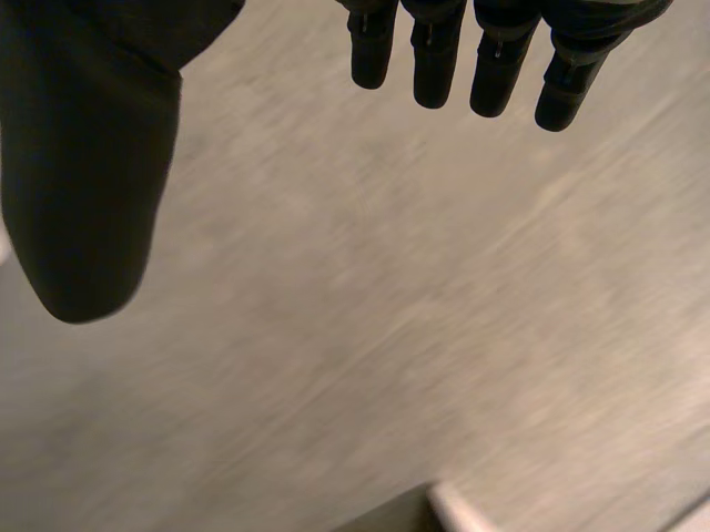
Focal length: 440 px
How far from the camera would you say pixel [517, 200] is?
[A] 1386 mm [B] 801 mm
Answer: B
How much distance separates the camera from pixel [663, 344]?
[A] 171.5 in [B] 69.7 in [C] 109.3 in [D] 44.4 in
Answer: D
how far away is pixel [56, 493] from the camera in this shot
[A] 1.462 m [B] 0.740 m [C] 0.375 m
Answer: B
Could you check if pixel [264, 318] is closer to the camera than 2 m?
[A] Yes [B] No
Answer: A
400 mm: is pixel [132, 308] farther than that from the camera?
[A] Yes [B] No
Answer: A
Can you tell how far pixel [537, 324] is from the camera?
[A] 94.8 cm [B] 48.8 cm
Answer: A
